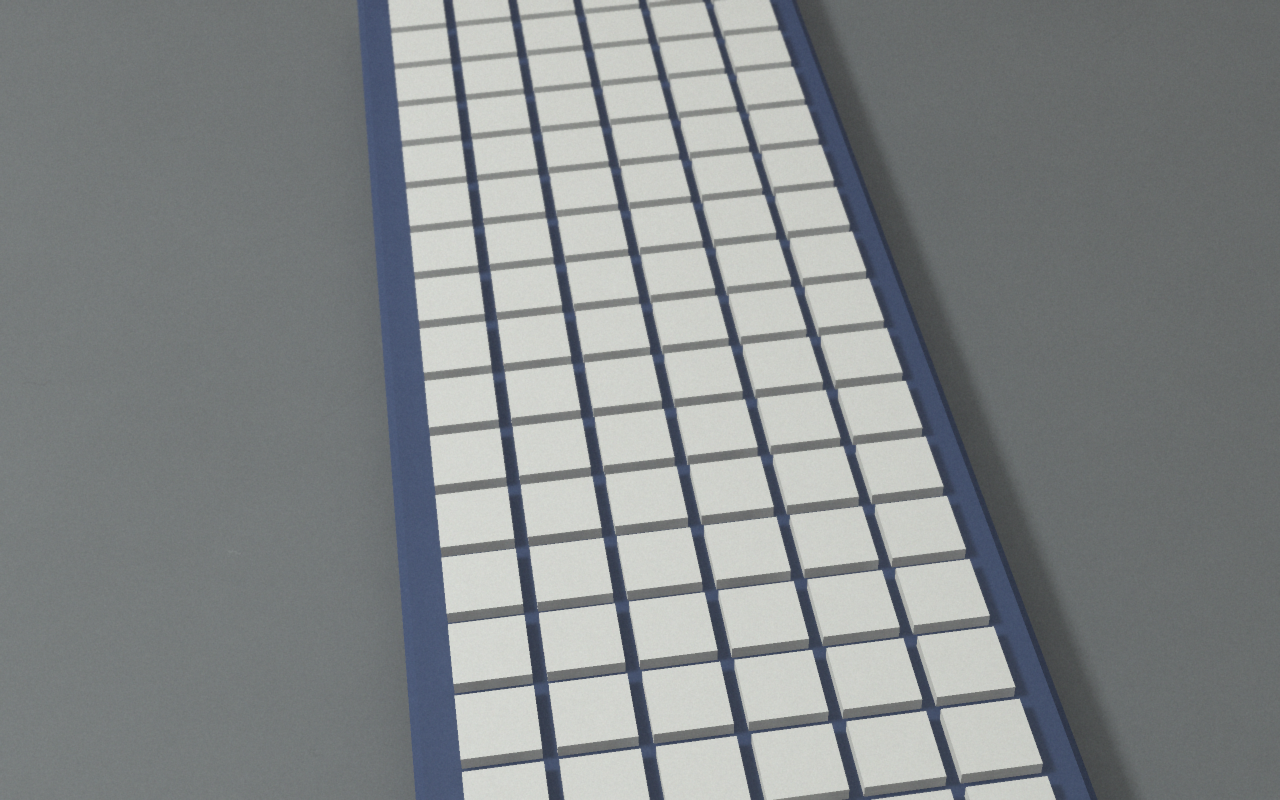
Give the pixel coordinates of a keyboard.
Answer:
(673, 428)

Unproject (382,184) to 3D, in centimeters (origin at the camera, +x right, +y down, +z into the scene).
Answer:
(-6.9, -5.7, 53.2)

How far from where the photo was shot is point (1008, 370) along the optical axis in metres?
0.493

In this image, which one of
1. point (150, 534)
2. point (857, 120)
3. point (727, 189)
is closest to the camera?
point (150, 534)

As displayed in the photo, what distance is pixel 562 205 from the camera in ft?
1.702

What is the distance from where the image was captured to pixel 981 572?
42.6cm

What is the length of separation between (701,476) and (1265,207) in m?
0.193

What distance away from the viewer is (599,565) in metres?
0.426

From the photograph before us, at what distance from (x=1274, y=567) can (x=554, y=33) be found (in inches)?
10.13

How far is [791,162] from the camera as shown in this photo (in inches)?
20.86

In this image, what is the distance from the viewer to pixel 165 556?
45.5 cm

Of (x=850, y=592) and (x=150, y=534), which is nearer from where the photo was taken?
(x=850, y=592)

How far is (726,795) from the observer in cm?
38.2

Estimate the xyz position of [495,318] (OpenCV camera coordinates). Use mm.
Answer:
(-35, -20, 491)

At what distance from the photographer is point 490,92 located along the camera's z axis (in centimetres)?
55.8

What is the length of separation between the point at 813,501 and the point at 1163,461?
0.296 ft

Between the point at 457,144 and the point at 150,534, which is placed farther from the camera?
the point at 457,144

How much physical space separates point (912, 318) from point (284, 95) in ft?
0.691
